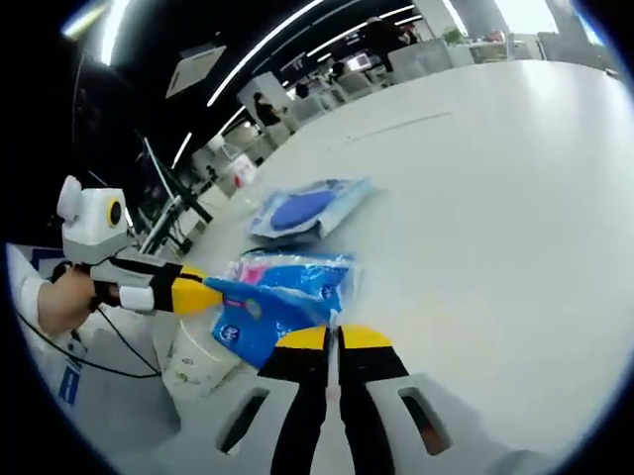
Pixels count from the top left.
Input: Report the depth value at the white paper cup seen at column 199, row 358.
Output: Approx. 12.6 centimeters.
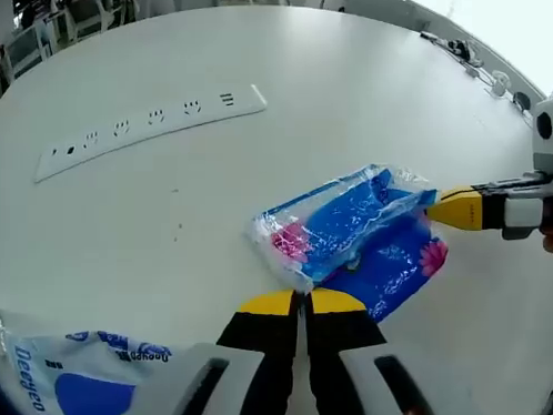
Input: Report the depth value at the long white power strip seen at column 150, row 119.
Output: Approx. 21.6 centimeters.
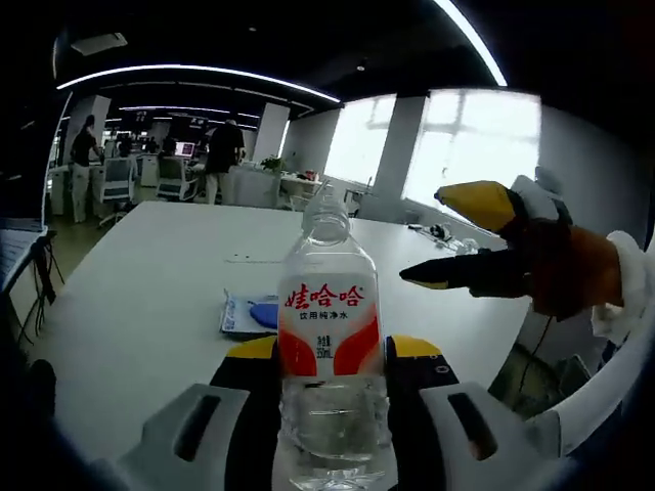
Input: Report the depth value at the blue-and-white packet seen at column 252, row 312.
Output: Approx. 35.2 centimeters.
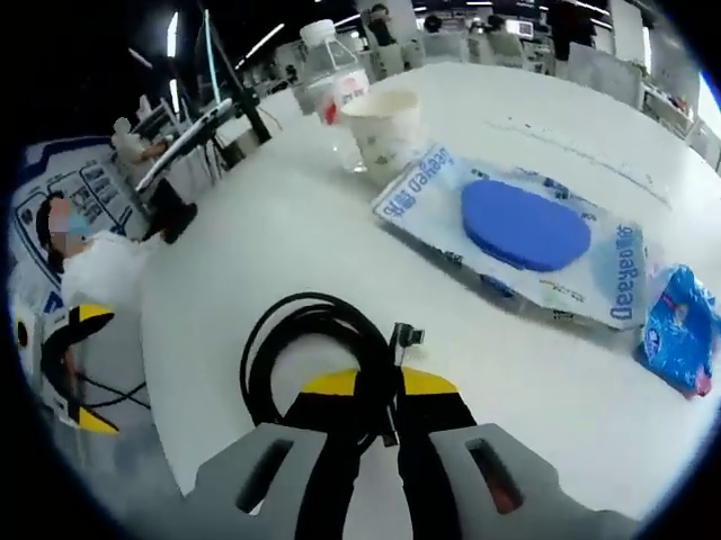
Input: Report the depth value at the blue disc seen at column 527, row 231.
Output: Approx. 13.7 centimeters.
